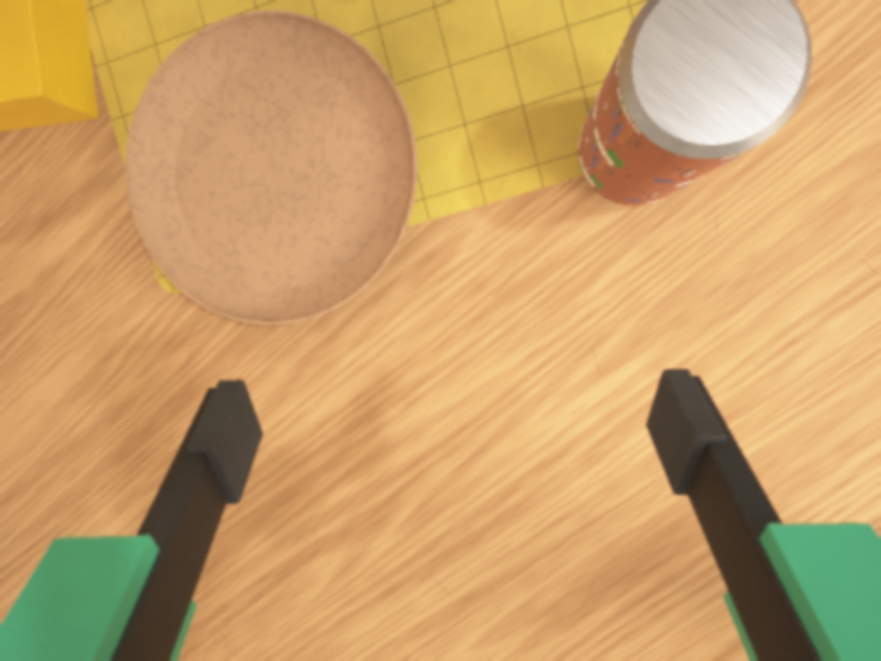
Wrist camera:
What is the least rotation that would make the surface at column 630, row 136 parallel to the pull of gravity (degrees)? 0
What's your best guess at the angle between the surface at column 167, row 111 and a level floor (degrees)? 30
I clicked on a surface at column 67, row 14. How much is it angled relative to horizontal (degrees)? 90
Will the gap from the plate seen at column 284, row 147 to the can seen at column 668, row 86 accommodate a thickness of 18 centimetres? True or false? false
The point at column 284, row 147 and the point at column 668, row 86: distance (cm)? 23
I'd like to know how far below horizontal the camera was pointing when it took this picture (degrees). 81
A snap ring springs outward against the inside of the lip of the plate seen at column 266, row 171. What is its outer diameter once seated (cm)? 18
